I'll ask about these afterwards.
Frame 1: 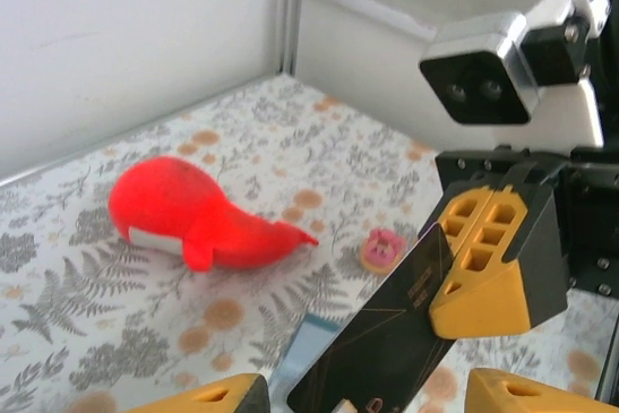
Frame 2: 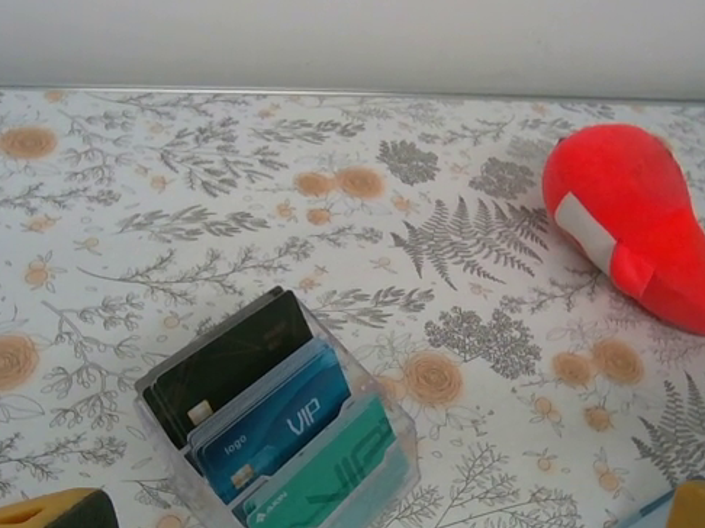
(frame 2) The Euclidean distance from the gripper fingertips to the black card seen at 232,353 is 21 cm.
